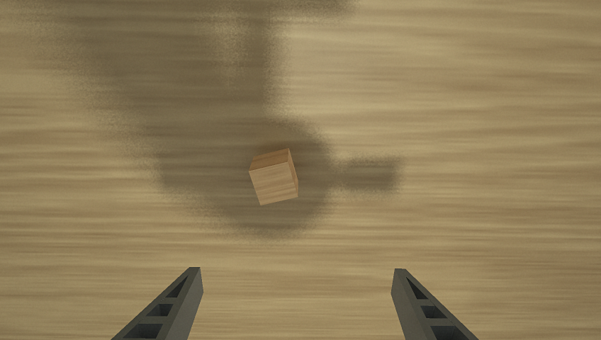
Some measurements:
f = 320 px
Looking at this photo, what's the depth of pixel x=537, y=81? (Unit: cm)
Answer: about 21 cm
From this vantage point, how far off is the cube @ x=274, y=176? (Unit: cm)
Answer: about 21 cm
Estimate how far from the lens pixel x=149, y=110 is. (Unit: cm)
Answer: about 22 cm
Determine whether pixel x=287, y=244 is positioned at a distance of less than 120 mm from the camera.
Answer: no
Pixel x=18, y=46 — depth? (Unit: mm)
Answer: about 201 mm
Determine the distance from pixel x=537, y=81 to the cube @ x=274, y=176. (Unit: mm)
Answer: about 188 mm
